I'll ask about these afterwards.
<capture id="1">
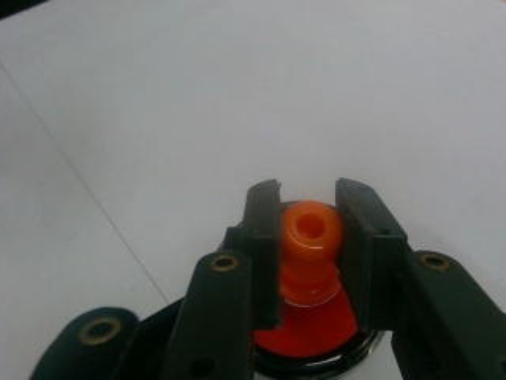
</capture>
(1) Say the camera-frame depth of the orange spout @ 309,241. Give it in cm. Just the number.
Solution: 8.8
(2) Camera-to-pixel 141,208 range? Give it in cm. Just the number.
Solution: 17.6
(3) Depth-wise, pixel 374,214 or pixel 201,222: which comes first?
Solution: pixel 374,214
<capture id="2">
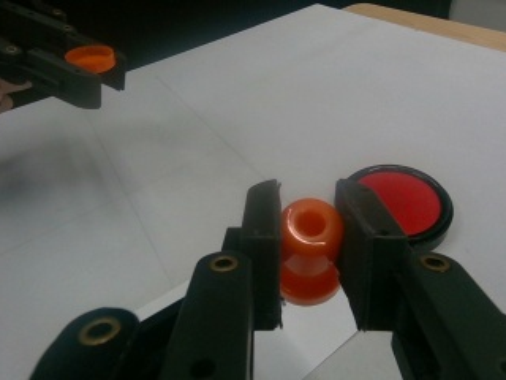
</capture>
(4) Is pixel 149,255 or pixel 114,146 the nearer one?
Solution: pixel 149,255
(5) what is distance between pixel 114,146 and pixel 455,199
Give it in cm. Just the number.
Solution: 28.9
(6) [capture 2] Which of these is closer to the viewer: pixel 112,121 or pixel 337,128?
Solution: pixel 337,128
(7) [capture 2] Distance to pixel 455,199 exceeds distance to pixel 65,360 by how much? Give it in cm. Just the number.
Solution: 16.0
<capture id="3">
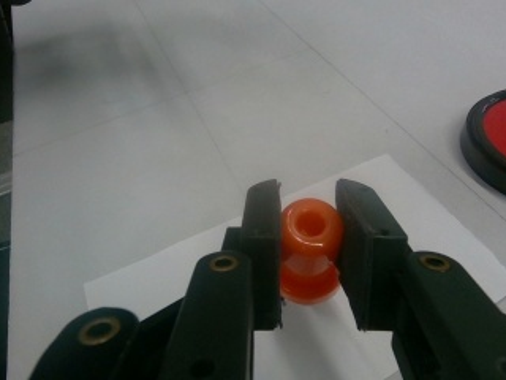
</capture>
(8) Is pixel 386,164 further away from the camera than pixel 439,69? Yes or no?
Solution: no
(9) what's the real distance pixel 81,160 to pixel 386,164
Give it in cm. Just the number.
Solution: 16.4
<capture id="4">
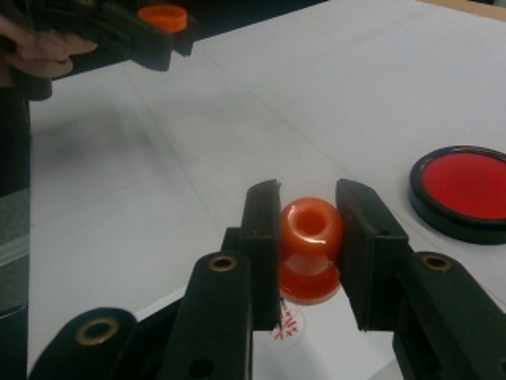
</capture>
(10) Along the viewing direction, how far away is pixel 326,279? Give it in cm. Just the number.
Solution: 9.2
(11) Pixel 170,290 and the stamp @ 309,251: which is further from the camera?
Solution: pixel 170,290
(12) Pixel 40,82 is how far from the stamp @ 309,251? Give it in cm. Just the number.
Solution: 25.9
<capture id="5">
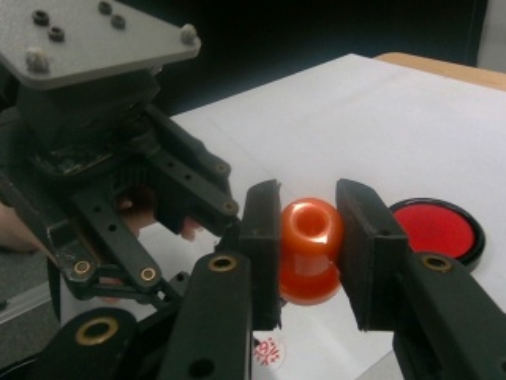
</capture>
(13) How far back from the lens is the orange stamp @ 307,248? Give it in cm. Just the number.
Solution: 8.8
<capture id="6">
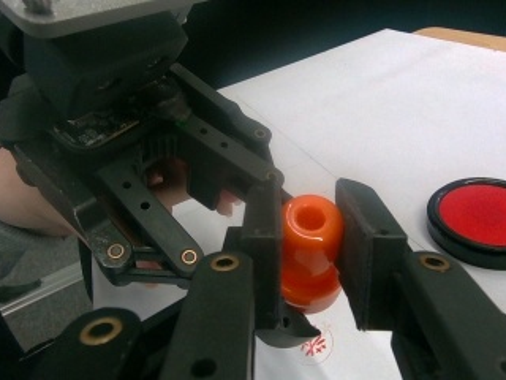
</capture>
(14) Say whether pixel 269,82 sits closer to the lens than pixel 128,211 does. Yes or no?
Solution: no
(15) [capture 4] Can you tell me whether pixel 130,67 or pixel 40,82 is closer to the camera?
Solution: pixel 40,82
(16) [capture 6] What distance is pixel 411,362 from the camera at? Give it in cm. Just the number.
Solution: 6.4
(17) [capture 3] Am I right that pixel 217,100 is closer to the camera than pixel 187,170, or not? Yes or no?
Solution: no
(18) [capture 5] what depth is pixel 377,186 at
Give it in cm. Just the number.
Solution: 29.3
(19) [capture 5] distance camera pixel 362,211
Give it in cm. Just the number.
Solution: 8.2
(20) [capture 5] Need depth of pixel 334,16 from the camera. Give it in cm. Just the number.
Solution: 76.2
